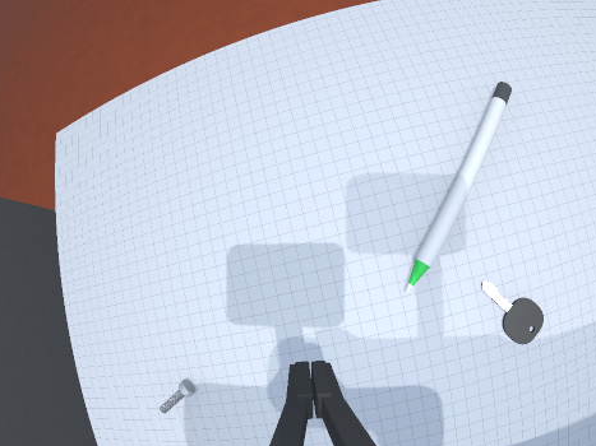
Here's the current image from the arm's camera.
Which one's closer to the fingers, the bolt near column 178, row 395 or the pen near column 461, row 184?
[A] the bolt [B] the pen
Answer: [A] the bolt
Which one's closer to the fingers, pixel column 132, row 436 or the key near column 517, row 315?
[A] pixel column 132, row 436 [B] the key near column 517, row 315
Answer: [B] the key near column 517, row 315
